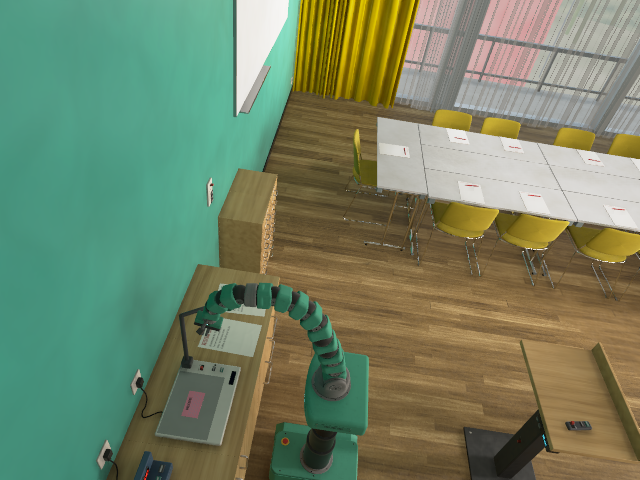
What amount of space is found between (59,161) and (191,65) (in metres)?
1.108

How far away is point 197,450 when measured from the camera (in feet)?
6.518

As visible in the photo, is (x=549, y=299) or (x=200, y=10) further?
(x=549, y=299)

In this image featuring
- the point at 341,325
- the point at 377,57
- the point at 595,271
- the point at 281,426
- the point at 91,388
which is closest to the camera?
the point at 91,388

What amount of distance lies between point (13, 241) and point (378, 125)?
13.560 feet

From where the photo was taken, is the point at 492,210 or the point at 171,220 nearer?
the point at 171,220

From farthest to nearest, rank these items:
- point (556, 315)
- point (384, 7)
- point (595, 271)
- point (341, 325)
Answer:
point (384, 7)
point (595, 271)
point (556, 315)
point (341, 325)

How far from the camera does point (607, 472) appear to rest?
3060 millimetres

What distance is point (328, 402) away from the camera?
2.032 m

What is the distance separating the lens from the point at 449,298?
4074 millimetres

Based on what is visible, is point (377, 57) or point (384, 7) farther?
point (377, 57)

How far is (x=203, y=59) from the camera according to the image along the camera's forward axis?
2.272 meters

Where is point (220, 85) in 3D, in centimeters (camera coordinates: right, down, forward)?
(-59.3, -92.1, 267.9)

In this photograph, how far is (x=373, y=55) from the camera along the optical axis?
21.102 feet

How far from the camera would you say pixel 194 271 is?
2763 millimetres

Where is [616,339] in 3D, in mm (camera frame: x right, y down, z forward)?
(2615, 877, 3963)

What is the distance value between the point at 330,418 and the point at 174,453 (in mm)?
698

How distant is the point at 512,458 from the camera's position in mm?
2761

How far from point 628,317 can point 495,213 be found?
5.664ft

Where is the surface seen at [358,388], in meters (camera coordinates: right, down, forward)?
(0.180, 0.695, 2.102)

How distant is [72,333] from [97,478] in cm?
75.8

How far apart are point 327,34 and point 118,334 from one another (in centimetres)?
554.4

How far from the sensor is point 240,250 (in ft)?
11.012
